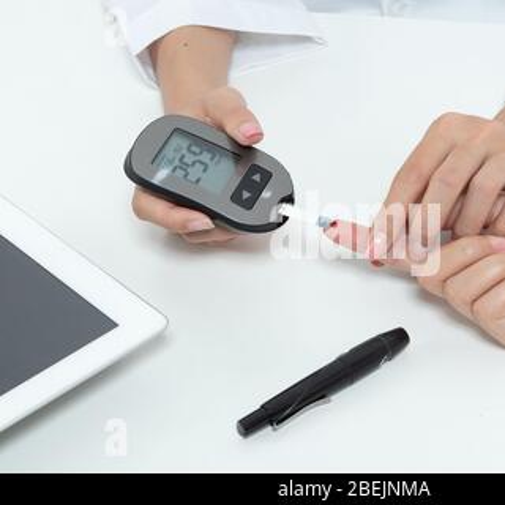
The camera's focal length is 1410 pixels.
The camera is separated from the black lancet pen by 74.9 cm.
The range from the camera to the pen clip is 74.7 cm.
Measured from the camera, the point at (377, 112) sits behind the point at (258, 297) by 12.2 cm.
